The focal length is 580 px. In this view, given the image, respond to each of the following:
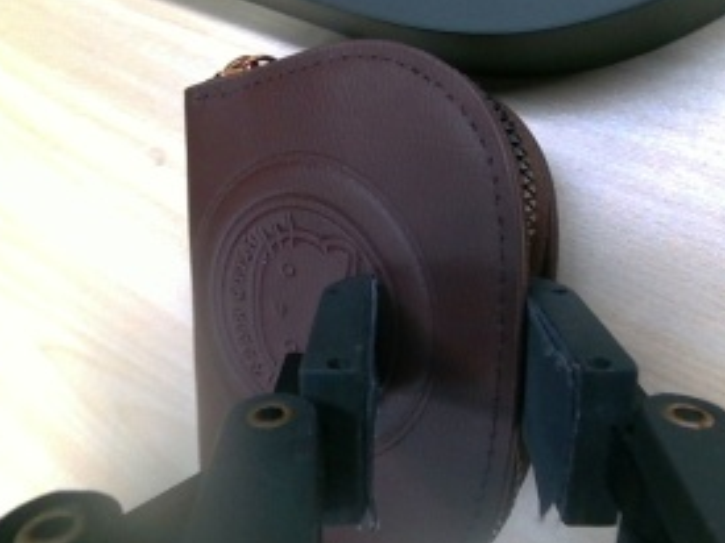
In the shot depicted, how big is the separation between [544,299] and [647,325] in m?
0.050

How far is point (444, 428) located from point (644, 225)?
0.068m

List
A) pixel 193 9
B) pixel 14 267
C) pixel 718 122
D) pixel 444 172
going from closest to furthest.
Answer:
pixel 444 172
pixel 718 122
pixel 193 9
pixel 14 267

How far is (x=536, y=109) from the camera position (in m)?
0.132

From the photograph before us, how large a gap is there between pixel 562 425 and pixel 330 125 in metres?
0.061

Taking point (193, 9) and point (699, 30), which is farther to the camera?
point (193, 9)

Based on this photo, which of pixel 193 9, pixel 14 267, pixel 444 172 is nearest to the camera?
pixel 444 172

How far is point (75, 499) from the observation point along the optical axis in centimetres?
6.2

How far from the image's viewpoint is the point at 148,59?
180 mm

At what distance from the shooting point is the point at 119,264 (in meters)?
0.188

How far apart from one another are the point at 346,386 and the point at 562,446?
0.097 feet

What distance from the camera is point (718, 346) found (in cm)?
11.8

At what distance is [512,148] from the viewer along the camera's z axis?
0.289 ft

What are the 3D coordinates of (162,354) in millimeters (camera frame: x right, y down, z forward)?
(-62, 26, 182)

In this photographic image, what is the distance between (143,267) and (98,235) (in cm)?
2.2

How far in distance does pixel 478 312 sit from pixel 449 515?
35 millimetres

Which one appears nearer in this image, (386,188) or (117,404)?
(386,188)

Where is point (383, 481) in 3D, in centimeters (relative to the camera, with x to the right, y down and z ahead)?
(0.4, 3.7, 9.9)

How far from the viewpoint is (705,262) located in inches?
4.66

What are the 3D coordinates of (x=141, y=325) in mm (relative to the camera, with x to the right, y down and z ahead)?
(-70, 17, 185)

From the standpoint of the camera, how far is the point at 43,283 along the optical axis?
0.204 metres

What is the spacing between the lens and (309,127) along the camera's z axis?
0.101 m
